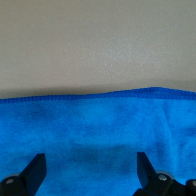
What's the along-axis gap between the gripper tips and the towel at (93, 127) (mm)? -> The approach depth from the fingertips to the towel at (93, 127) is about 7 millimeters.
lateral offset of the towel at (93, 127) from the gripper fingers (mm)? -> The sideways correction needed to align the end effector with the towel at (93, 127) is 2 millimeters to the right.
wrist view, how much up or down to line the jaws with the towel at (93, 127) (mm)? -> On the wrist cam picture, the towel at (93, 127) is away from where the fingers aim, vertically, by 29 millimeters up.
